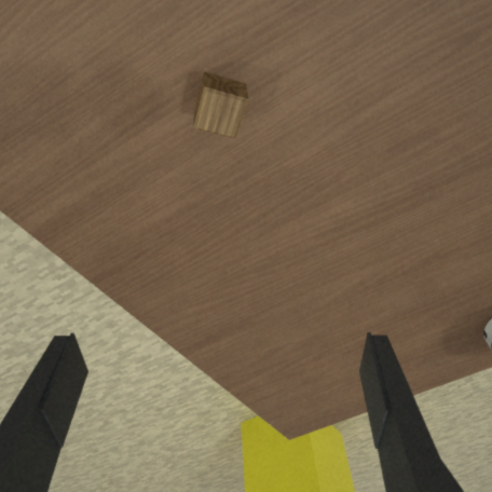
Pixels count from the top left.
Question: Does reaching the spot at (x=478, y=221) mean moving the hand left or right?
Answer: right

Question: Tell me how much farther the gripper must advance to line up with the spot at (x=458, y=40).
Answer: 0.185 m

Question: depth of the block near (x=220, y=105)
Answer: 0.238 m

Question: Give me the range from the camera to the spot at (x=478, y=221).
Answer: 0.332 m

